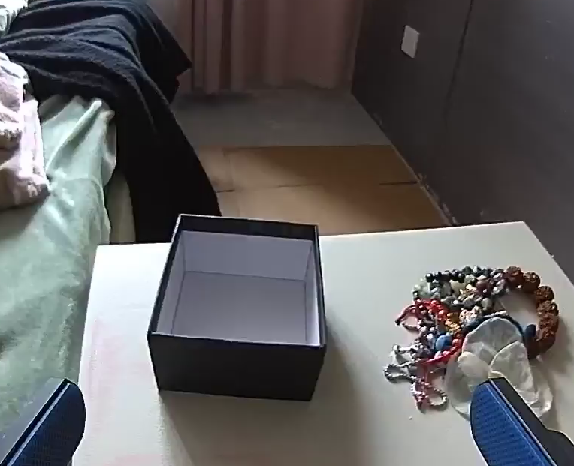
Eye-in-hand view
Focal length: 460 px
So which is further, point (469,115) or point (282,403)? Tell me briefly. Out of point (469,115) and point (282,403), the one further from the camera is point (469,115).
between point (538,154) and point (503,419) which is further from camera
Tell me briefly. Of the two, point (538,154) and point (503,419), the farther is point (538,154).
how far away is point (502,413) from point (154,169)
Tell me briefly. The segment joining point (154,169) and point (502,413) has a length of 78.3 centimetres.
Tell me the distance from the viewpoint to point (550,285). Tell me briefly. In camera coordinates, point (550,285) has a depth of 38.8 centimetres.
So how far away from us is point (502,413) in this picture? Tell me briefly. Point (502,413) is at a depth of 9.2 centimetres.
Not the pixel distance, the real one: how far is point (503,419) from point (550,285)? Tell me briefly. The 3D distance between point (503,419) and point (550,285) comes to 35.9 centimetres.
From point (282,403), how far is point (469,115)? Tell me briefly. Point (282,403) and point (469,115) are 99.5 centimetres apart.
